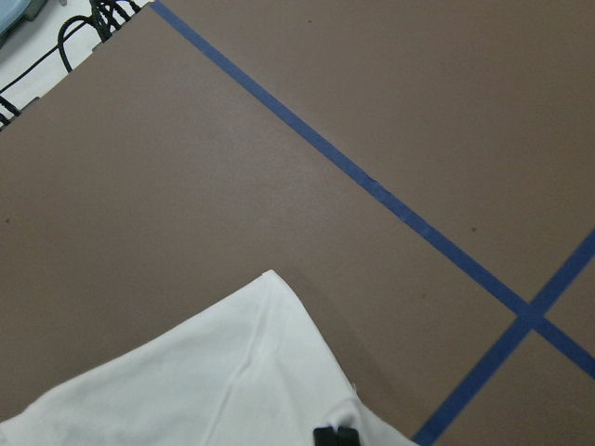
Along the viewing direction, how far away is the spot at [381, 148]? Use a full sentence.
The spot at [381, 148] has a depth from the camera of 12.2 inches.
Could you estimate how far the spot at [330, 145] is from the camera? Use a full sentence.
Along the camera's viewing axis, the spot at [330, 145] is 12.5 inches out.
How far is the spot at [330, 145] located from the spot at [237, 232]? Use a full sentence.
The 3D distance between the spot at [330, 145] and the spot at [237, 232] comes to 3.7 inches.
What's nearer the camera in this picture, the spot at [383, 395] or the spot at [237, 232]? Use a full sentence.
Comparing the spot at [383, 395] with the spot at [237, 232], the nearer to the camera is the spot at [383, 395].
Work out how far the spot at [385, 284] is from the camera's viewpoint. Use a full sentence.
The spot at [385, 284] lies at roughly 10.9 inches from the camera.
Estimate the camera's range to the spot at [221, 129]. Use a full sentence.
The estimated depth of the spot at [221, 129] from the camera is 13.3 inches.
